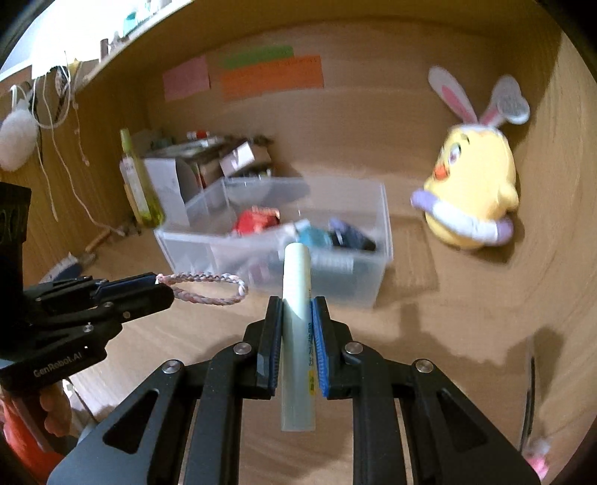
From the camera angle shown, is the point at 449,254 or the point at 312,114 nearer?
the point at 449,254

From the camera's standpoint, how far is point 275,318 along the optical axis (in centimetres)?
10.0

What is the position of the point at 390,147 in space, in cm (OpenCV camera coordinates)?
(16.7, -17.5, 34.9)

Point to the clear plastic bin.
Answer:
(377, 276)

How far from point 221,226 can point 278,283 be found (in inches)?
6.89

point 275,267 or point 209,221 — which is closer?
point 275,267

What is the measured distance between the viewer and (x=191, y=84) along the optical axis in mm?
379

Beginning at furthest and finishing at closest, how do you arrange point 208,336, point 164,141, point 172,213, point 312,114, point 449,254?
point 164,141 → point 172,213 → point 312,114 → point 449,254 → point 208,336

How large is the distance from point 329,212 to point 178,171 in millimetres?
260

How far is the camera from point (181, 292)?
147 millimetres

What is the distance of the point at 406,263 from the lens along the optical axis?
0.888ft

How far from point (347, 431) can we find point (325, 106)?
0.440 meters

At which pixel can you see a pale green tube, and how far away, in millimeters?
(297, 328), 107 millimeters

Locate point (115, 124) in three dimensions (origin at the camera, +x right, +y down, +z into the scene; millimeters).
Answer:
(-433, -299, 371)

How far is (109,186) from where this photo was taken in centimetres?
40.6

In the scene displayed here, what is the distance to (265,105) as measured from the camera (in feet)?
1.230

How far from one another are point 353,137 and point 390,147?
0.067m

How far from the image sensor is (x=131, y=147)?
327 millimetres

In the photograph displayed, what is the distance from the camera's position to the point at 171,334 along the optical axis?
0.215 m
